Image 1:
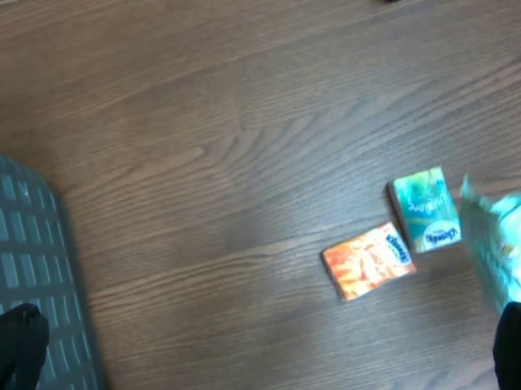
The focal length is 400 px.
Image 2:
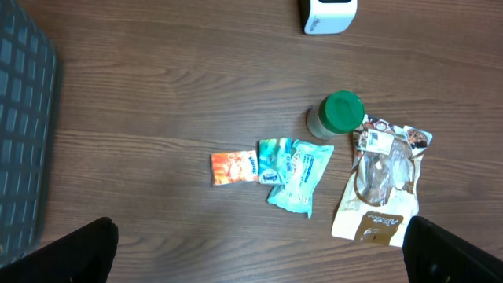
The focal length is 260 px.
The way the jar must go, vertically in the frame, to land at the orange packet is down.
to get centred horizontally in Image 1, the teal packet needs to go left.
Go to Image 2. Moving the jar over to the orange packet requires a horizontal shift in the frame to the left.
